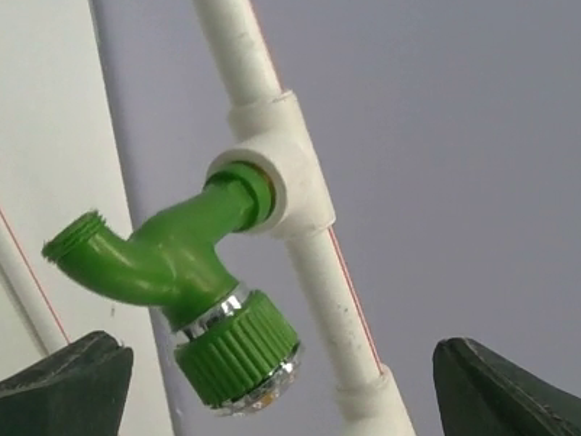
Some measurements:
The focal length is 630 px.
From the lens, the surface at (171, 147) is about 81.7 centimeters away.
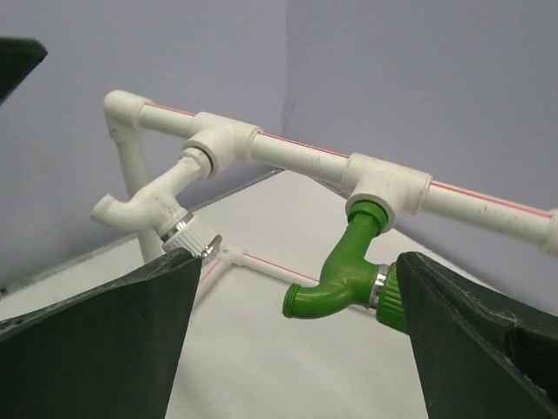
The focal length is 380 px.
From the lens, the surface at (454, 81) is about 60.6 centimeters away.
